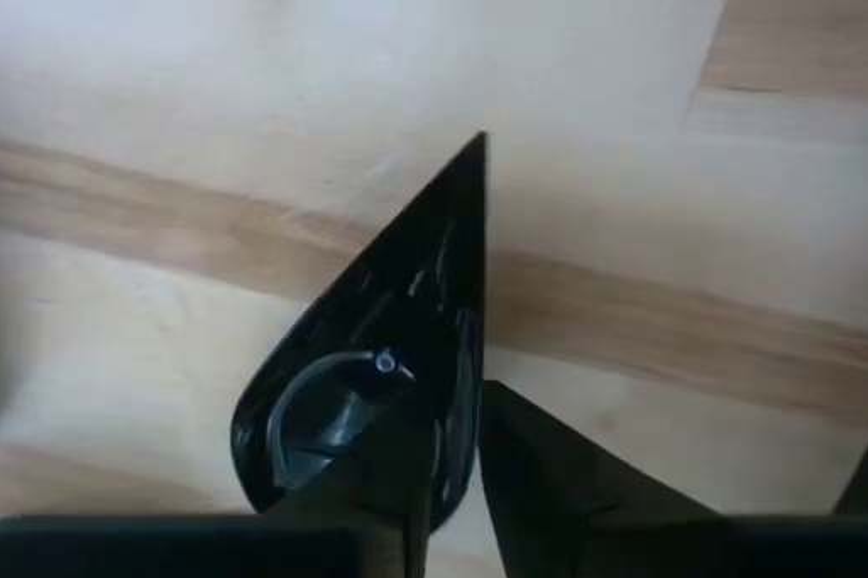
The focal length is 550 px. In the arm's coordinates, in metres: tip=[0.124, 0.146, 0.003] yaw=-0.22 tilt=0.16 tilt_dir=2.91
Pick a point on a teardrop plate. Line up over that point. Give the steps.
Teardrop plate: pixel (368, 365)
Where the gripper would land: (455, 403)
Gap right in the picture ~ -0.015 m
Gap up in the picture ~ 0.012 m
Picture right, in the arm's axes = (cos(yaw), sin(yaw)) = (cos(-0.22), sin(-0.22)) = (0.976, -0.218)
Picture up, in the arm's axes = (-sin(yaw), cos(yaw)) = (0.218, 0.976)
Move = gap right * picture right + gap up * picture up = -0.015 * (0.976, -0.218) + 0.012 * (0.218, 0.976) = (-0.012, 0.015) m
New position = tip + move = (0.124, 0.146) + (-0.012, 0.015) = (0.112, 0.161) m
Length of the move = sqrt((-0.012)**2 + 0.015**2) = 0.019 m
Lined up to begin with (within 0.02 m)? 0.019 < 0.02, so yes
